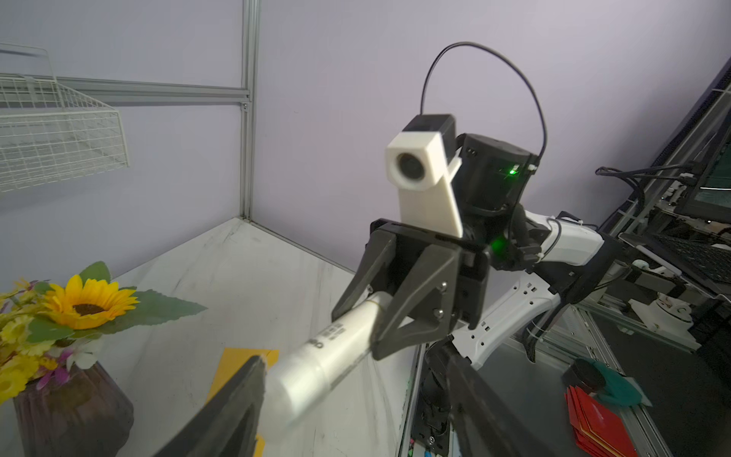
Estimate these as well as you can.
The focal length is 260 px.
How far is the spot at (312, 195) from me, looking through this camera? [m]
Estimated at 0.852 m.
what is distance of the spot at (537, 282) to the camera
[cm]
The camera is 46.4 cm from the spot at (537, 282).
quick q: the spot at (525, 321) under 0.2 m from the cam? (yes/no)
No
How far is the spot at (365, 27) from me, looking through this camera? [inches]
Roughly 24.5 in from the viewpoint.
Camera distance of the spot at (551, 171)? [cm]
58.8 cm or so.
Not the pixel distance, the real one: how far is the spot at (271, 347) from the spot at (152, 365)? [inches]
It comes to 8.2 in.
